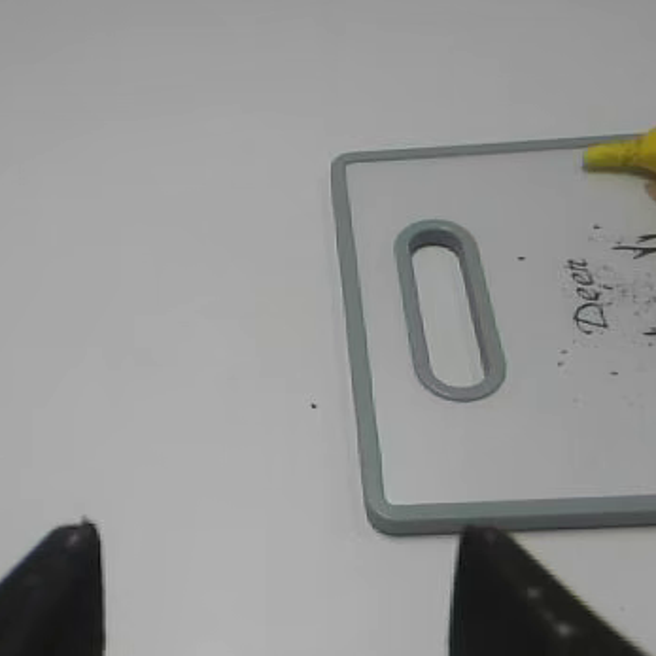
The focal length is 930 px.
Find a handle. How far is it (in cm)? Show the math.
Position in the image: (426, 235)
Endpoints: (406, 320), (489, 301)
Size in the image = √((489 − 406)² + (320 − 301)²) = 85 px
Real size ≈ 4.0 cm
Depth = focal length × real size ÷ size in the image = 930 × 4.0 ÷ 85 = 43.8 cm
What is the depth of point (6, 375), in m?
0.432
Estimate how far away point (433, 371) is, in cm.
41.1
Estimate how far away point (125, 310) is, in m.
0.452
